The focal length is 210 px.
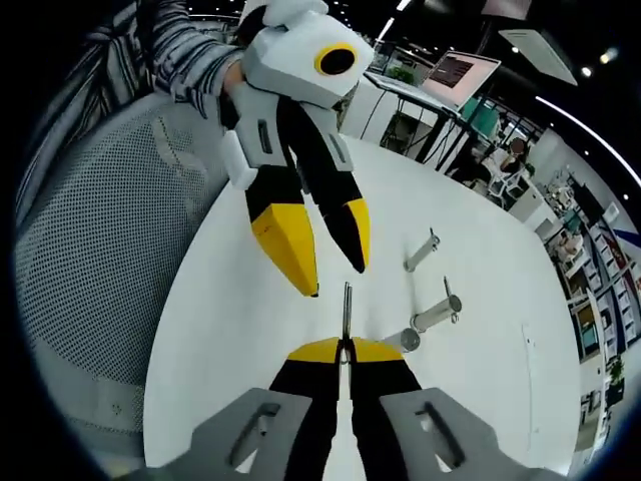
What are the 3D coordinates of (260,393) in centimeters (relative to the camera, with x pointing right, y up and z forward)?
(-2.3, -4.8, 5.3)

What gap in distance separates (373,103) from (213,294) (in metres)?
2.006

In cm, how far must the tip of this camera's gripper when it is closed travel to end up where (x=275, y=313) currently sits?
8.6

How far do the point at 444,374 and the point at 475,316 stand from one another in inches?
4.56

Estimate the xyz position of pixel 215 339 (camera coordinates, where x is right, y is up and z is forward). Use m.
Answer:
(-0.105, -0.085, 0.155)

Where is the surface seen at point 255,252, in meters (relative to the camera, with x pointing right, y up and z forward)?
(-0.084, -0.008, 0.220)

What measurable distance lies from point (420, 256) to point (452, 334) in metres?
0.115

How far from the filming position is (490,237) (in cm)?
41.3

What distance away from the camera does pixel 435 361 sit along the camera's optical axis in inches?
7.84

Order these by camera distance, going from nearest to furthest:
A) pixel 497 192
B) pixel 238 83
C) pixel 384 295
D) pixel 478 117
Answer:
pixel 238 83, pixel 384 295, pixel 478 117, pixel 497 192

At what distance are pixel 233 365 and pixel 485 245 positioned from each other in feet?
1.624

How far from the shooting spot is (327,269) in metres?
0.234

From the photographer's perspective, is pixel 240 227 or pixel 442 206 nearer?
pixel 240 227

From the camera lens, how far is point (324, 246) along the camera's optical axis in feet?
0.829

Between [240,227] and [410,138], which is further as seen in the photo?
[410,138]

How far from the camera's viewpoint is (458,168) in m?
1.893

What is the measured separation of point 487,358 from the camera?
21.6cm

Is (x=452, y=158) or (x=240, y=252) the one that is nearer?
(x=240, y=252)

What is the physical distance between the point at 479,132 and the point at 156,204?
74.21 inches

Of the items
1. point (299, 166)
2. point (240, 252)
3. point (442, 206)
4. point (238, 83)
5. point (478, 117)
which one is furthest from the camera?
point (478, 117)

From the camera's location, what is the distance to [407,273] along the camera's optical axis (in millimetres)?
266

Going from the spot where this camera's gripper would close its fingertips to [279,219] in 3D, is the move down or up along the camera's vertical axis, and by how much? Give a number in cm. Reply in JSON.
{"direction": "up", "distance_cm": 7.3}

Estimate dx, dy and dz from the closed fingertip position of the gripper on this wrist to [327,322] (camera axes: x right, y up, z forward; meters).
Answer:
(-0.010, -0.014, 0.073)

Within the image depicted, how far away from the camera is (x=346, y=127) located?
1.842 metres

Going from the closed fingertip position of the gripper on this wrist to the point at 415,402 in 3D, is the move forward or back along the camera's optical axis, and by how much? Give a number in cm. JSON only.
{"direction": "back", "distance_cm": 7.7}

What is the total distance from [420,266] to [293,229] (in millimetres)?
234

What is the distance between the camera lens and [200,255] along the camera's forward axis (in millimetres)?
196
